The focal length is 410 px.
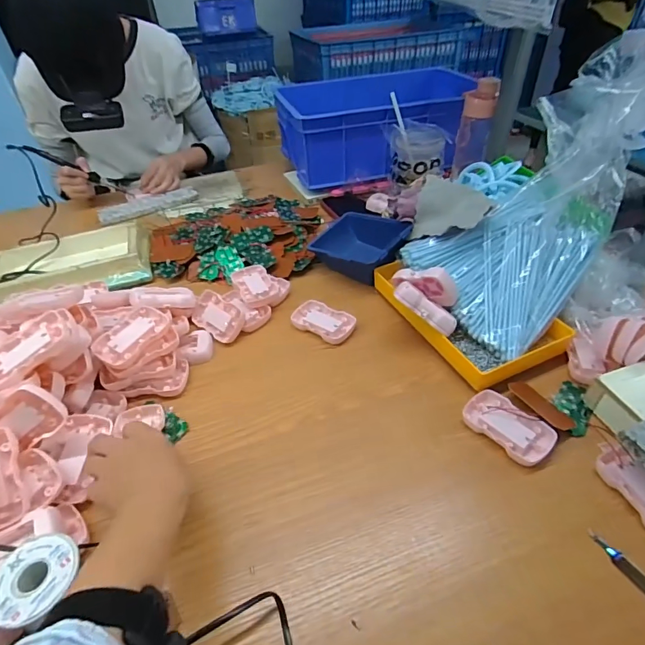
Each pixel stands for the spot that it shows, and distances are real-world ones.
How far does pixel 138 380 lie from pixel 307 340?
22.0 centimetres

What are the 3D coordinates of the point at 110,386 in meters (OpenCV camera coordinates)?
(-0.254, 0.077, 0.493)

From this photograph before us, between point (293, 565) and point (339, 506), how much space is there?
2.60 inches

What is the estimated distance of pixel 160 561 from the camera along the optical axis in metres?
0.285

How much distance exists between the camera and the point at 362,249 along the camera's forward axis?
73.1 centimetres

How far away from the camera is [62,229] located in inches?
32.09

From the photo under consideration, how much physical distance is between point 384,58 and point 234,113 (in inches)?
30.01

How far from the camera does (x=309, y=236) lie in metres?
0.759

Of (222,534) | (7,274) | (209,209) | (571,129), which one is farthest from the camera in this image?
(209,209)

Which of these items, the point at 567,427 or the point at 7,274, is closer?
the point at 567,427

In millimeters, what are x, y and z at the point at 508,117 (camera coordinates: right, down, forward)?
(311, -343, 687)

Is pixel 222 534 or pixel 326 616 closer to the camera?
pixel 326 616

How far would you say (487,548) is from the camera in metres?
0.377

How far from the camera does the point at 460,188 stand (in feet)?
1.957

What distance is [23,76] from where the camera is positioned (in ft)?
2.913

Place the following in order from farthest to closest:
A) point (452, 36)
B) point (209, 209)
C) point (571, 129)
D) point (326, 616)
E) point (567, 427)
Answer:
1. point (452, 36)
2. point (209, 209)
3. point (571, 129)
4. point (567, 427)
5. point (326, 616)

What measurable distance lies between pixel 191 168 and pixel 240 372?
72.1cm

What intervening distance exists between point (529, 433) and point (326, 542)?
0.783 ft

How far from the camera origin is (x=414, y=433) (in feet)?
1.506

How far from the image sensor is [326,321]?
1.919ft

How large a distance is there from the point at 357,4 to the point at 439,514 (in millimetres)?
2708

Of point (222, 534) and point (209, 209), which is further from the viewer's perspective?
point (209, 209)

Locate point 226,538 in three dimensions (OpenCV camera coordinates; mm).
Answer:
(-90, 203, 387)
